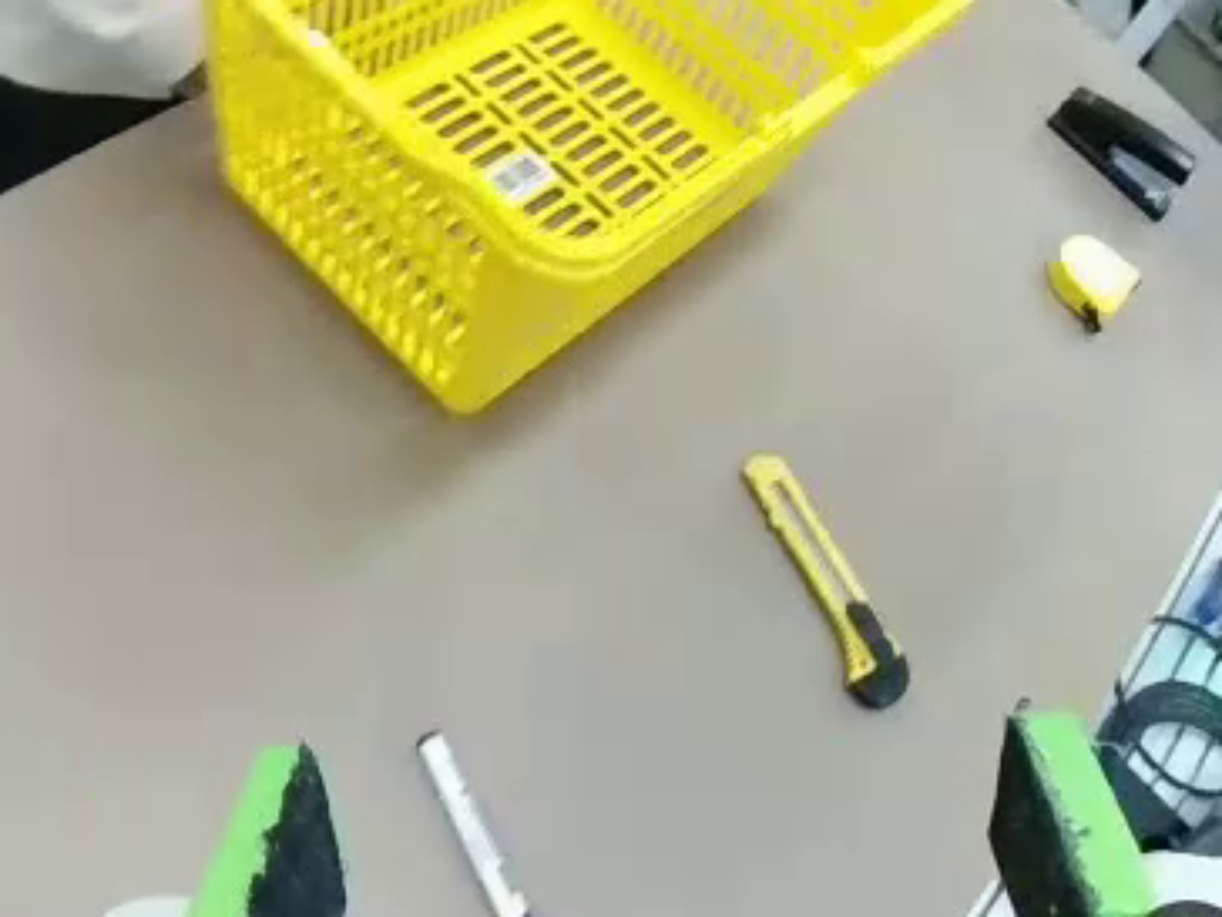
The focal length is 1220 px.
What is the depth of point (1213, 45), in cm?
301.7
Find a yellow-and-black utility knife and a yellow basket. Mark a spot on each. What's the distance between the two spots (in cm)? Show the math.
Yellow-and-black utility knife: pixel (874, 670), depth ~ 58.7 cm
Yellow basket: pixel (538, 15), depth ~ 75.2 cm
Difference in the image plane ~ 41.8 cm
Depth difference = 75.2 - 58.7 = 16.5 cm
Distance = sqrt(difference in the image plane**2 + depth difference**2) = sqrt(41.8**2 + 16.5**2) = 44.9 cm
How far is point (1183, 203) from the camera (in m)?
0.920
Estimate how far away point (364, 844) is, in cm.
47.4
